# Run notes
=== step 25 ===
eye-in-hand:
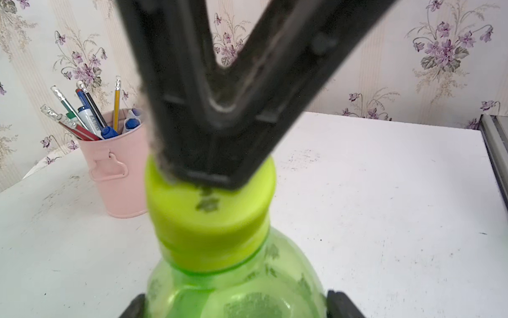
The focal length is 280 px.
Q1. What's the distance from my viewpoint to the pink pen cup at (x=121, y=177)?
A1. 35.2 cm

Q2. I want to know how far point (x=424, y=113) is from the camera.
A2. 58.7 cm

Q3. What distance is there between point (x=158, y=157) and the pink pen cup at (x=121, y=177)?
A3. 32.2 cm

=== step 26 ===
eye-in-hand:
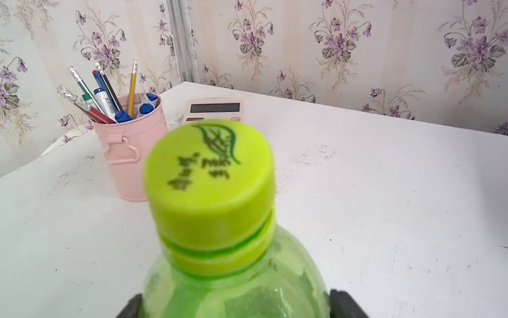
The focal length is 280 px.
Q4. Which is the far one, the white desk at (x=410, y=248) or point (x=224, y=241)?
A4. the white desk at (x=410, y=248)

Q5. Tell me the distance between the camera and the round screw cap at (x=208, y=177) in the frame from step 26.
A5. 6.2 cm

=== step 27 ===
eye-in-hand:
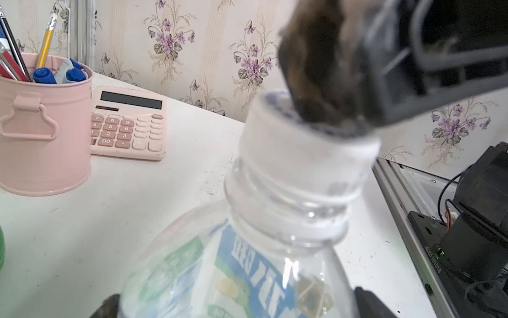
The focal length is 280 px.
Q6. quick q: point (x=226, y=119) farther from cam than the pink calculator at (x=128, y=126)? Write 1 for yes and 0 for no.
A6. 1

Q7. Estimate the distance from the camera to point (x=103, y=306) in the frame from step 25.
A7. 28.3 cm

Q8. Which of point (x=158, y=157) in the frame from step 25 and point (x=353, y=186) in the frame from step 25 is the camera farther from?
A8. point (x=353, y=186) in the frame from step 25

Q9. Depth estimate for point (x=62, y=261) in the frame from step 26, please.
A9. 31.5 cm

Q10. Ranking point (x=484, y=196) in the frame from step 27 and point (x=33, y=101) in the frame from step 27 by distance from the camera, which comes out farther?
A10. point (x=484, y=196) in the frame from step 27

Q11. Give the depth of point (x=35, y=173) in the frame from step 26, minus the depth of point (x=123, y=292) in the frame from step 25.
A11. 16.0 cm

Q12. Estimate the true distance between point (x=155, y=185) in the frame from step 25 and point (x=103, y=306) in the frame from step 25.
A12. 28.1 cm

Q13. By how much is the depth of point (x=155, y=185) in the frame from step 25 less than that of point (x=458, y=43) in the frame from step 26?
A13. 42.8 cm

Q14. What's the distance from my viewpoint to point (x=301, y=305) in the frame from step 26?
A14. 8.1 cm

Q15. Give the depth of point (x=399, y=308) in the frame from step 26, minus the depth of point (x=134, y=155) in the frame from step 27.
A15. -11.7 cm

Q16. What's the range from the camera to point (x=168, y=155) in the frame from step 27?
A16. 41.9 cm

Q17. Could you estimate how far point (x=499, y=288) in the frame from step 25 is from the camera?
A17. 27.6 cm

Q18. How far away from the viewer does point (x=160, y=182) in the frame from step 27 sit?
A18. 36.2 cm

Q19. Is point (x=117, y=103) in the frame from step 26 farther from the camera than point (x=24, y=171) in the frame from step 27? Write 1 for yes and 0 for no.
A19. 1

